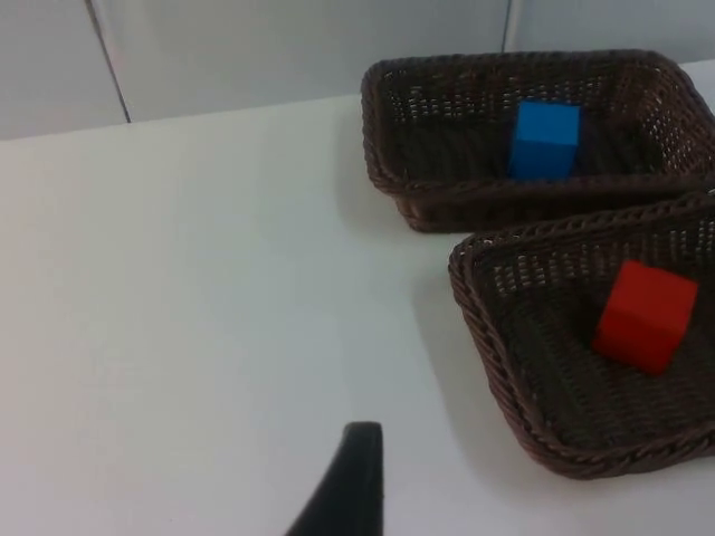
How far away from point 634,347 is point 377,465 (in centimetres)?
41.0

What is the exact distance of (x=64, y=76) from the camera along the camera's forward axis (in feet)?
2.141

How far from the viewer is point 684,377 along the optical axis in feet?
1.559

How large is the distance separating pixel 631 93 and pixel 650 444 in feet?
1.266

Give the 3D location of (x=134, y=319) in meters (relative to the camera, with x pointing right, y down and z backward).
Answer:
(-0.177, 0.030, -0.535)

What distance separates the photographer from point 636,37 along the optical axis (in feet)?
2.483

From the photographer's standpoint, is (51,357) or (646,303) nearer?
(646,303)

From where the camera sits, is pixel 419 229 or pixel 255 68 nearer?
pixel 419 229

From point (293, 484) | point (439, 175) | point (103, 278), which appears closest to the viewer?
point (293, 484)

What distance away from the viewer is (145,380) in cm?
49.8

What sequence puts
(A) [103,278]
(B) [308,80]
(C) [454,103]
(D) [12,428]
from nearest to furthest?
(D) [12,428]
(A) [103,278]
(C) [454,103]
(B) [308,80]

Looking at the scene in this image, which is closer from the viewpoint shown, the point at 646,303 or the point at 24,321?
the point at 646,303

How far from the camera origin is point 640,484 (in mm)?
439

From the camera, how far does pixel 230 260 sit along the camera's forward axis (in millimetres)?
575

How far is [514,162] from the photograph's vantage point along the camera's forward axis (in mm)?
582

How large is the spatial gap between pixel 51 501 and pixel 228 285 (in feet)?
0.660

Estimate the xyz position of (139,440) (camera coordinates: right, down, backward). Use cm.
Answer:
(-15.0, 10.8, -46.6)

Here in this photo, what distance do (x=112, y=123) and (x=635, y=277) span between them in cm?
52.0

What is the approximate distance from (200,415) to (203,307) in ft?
0.322

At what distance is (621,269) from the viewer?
0.472 meters

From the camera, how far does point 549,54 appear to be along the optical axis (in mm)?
646

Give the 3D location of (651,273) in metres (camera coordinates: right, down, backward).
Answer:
(0.197, -0.005, -0.470)

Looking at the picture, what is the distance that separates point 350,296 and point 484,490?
185mm
